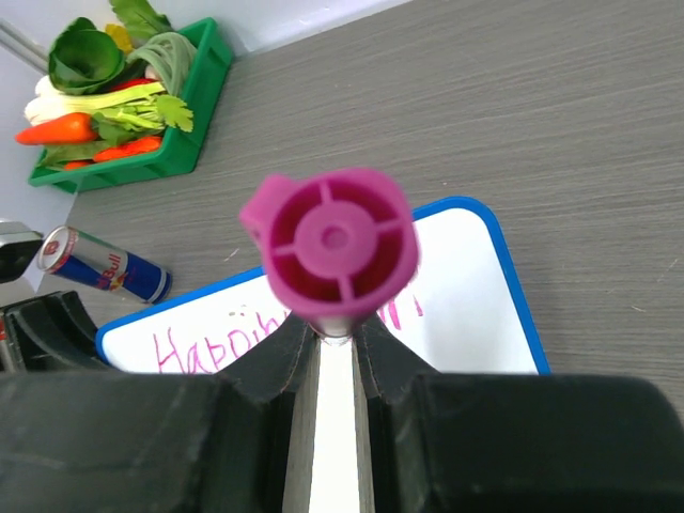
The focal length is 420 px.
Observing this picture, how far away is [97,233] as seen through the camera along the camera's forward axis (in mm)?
654

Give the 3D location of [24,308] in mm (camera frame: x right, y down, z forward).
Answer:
(-222, 36, 288)

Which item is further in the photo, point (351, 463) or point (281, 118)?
point (281, 118)

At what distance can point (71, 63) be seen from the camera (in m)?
0.585

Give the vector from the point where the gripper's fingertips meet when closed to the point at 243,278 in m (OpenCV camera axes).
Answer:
(-0.060, -0.004, 0.112)

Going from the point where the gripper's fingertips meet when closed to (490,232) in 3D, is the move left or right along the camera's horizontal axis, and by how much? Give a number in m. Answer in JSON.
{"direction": "right", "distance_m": 0.074}

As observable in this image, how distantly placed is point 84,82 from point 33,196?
0.879 feet

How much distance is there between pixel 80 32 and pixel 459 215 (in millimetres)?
622

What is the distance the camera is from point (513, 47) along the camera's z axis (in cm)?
40.3

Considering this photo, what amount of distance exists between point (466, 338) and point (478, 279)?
34 millimetres

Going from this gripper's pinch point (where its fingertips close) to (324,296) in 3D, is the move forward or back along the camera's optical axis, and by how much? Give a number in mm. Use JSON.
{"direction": "back", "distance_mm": 88}

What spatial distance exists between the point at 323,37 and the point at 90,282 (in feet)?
1.366

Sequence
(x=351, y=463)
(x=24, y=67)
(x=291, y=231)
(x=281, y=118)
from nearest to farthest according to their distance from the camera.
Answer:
(x=291, y=231), (x=351, y=463), (x=281, y=118), (x=24, y=67)

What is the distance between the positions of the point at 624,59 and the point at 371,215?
0.400 meters

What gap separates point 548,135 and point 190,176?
45.3 cm

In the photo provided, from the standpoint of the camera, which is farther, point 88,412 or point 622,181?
point 622,181

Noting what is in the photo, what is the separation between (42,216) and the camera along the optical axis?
2.450 feet

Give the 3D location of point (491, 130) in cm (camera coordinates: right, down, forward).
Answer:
(13.5, -11.5, 38.2)

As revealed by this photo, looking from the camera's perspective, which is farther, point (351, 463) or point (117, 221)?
point (117, 221)

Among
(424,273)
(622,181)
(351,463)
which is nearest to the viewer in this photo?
(424,273)

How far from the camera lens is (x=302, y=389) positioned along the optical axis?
79mm

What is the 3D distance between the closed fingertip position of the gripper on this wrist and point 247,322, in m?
0.135

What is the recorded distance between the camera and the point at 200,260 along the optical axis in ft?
1.678

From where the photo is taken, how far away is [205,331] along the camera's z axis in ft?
0.921

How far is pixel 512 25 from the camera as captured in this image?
414 mm

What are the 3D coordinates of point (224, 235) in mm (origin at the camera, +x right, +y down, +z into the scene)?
(-144, -25, 506)

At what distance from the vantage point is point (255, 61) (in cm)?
61.4
